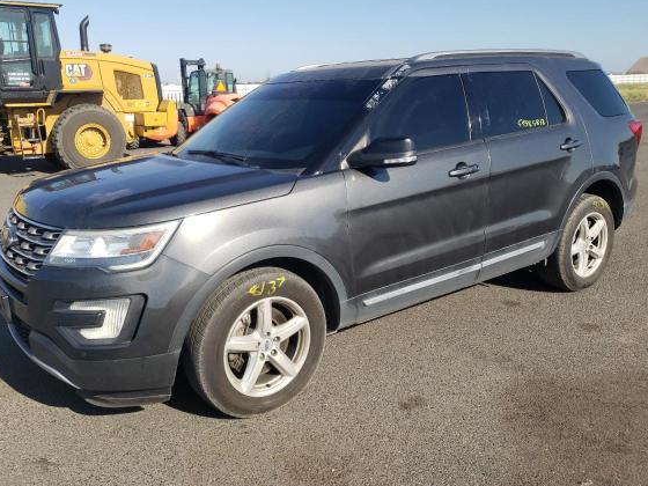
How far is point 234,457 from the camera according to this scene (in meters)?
2.84

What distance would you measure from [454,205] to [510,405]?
4.07ft

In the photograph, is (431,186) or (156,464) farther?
(431,186)

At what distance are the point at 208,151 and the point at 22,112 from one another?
30.3ft

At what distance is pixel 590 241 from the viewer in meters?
4.94

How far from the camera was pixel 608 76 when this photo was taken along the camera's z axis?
5076mm

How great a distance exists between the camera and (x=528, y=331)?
13.9 feet

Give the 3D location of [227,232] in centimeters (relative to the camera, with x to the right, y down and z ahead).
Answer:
(-46, -5, 291)

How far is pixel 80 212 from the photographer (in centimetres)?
290

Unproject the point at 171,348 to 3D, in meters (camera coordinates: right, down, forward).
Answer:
(-0.72, 0.50, 2.86)

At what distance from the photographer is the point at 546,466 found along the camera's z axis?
2.77 metres

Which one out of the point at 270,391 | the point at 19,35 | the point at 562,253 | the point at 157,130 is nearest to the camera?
the point at 270,391

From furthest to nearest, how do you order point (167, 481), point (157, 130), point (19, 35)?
point (157, 130) → point (19, 35) → point (167, 481)

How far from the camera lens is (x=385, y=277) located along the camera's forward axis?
3.57 metres

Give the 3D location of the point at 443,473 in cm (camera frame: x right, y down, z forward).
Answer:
(53, 103, 273)

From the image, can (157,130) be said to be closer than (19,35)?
No

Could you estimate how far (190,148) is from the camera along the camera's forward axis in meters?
4.14

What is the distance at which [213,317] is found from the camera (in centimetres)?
289

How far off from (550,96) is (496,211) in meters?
1.16

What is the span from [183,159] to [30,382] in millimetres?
1627

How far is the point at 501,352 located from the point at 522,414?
30.0 inches

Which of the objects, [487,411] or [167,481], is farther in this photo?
[487,411]

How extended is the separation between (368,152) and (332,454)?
5.17ft
